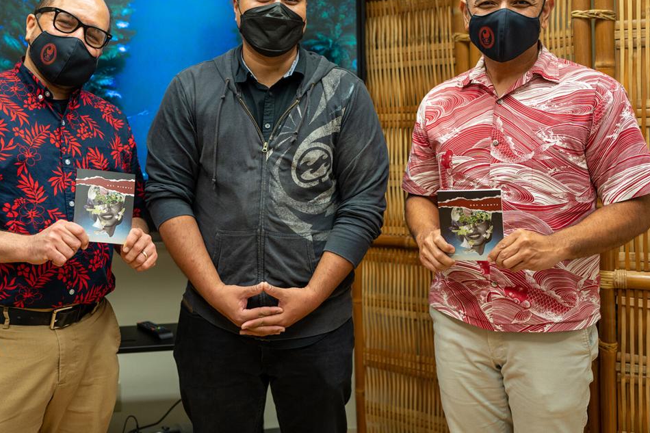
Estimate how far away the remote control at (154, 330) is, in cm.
276.2
